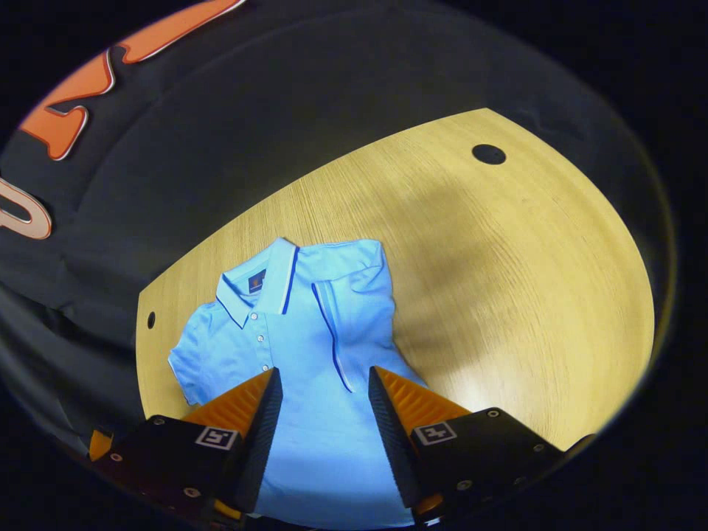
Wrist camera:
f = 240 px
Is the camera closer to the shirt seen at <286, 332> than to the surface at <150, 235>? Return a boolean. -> True
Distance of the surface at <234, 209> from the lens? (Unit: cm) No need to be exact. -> 40
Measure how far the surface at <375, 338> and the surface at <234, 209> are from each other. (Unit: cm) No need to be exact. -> 37
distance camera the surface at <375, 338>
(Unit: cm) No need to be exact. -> 23
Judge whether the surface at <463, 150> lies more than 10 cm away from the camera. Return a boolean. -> True
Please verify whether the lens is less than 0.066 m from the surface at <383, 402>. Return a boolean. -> False
